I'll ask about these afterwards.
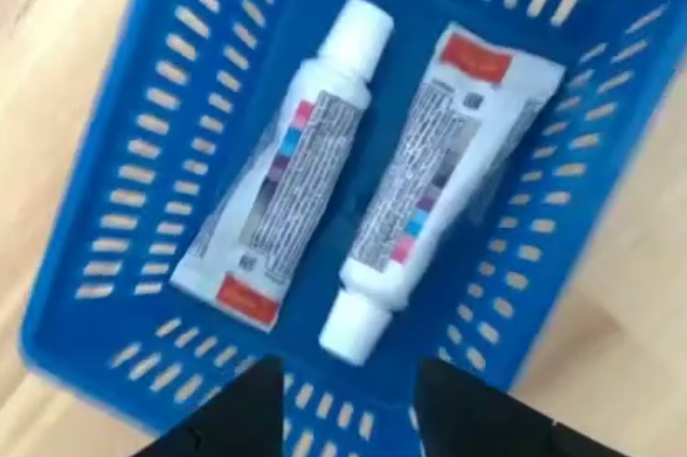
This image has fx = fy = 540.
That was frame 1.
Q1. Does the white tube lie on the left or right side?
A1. right

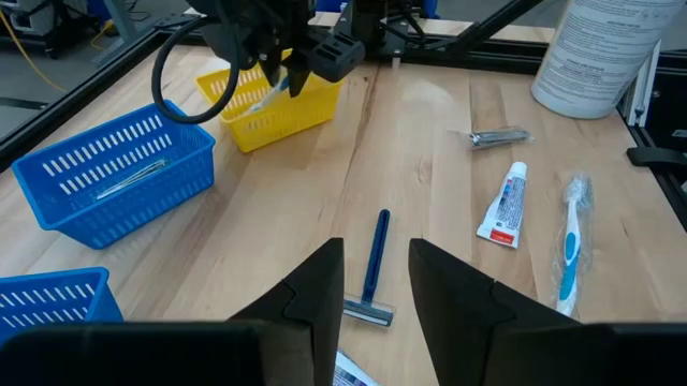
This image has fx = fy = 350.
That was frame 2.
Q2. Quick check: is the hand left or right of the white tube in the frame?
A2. left

